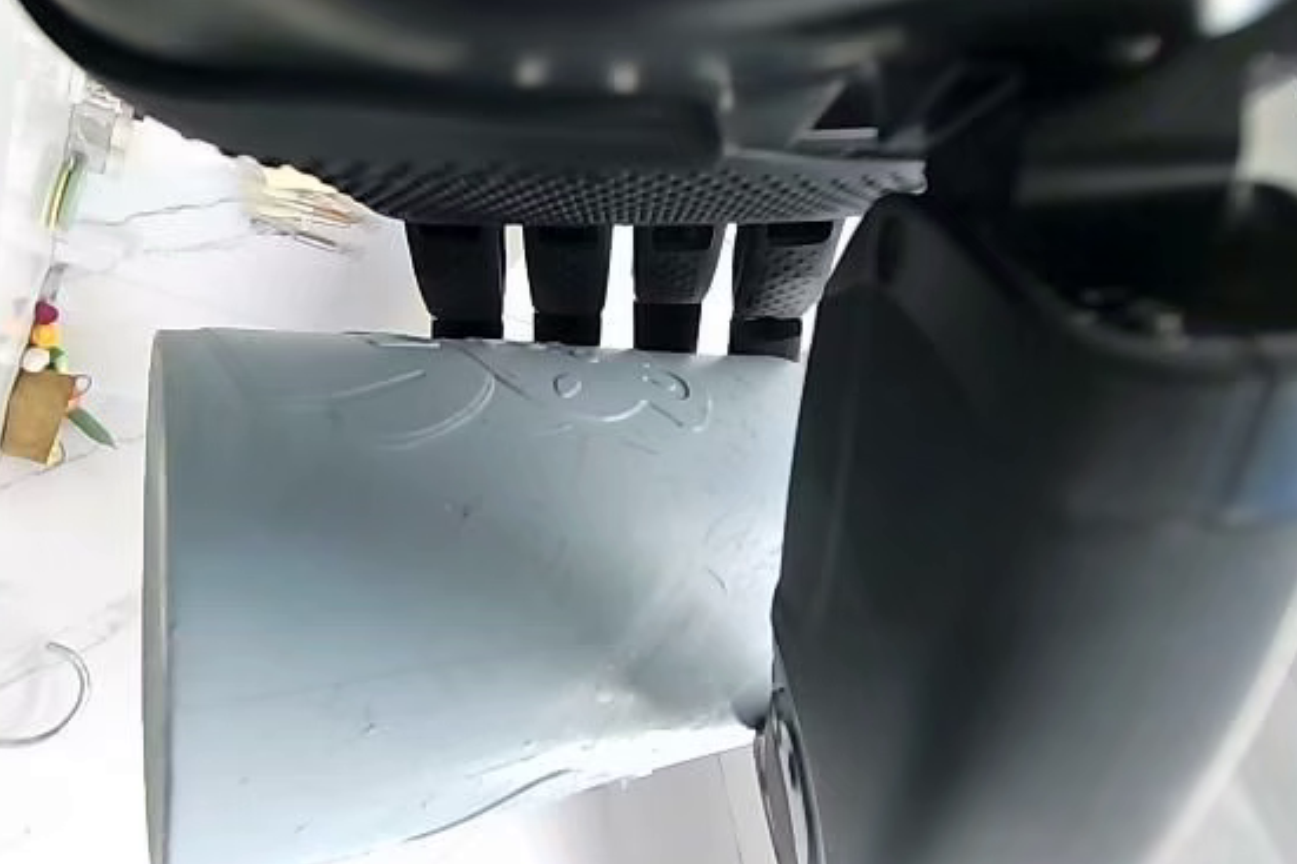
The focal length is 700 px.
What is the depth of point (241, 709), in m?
0.071
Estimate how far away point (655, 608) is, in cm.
9.2
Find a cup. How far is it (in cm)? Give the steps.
Pixel: (443, 596)
Edge pixels: (459, 821), (476, 341)
Span in the image = sqrt((476 - 459)^2 + (821 - 341)^2) = 480 px
Physical span ≈ 6.1 cm
Depth = focal length * physical span / span in the image = 700 * 6.1 / 480 = 8.9 cm
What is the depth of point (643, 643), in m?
0.091
